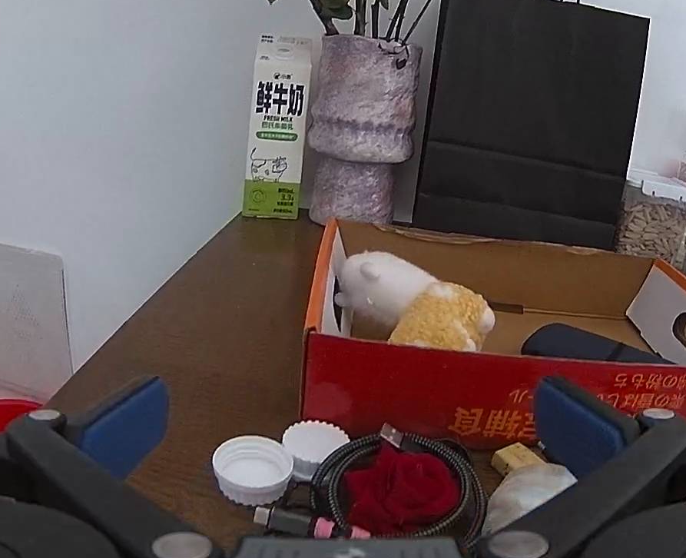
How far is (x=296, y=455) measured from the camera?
29.6 cm

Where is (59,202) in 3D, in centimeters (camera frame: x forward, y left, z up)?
(89.2, 48.6, 12.4)

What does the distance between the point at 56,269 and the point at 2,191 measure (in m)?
0.177

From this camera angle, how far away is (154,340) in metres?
0.424

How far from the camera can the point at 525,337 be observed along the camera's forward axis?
496mm

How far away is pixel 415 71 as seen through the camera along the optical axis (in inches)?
26.20

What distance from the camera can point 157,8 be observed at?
76.0cm

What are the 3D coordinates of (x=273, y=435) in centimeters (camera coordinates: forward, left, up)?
(33.7, 4.2, -9.5)

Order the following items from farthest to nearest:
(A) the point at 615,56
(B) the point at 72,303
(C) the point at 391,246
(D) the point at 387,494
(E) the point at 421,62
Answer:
(B) the point at 72,303, (E) the point at 421,62, (A) the point at 615,56, (C) the point at 391,246, (D) the point at 387,494

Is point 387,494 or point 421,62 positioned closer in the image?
point 387,494

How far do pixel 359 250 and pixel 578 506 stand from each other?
46.3cm

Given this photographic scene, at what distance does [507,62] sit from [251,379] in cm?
48.3

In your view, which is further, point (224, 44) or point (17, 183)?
point (17, 183)

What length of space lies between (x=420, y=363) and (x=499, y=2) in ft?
1.660

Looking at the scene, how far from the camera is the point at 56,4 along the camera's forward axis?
2.534 feet

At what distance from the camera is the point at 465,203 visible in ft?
2.260

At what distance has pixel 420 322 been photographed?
1.237 ft

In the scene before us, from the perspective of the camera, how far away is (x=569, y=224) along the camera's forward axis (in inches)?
26.73

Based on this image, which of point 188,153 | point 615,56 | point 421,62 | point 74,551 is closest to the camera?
point 74,551

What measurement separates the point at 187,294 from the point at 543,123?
456 millimetres

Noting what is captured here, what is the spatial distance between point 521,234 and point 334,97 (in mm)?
286

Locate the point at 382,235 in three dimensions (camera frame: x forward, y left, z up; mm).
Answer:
(524, -36, 40)

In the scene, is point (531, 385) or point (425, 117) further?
point (425, 117)
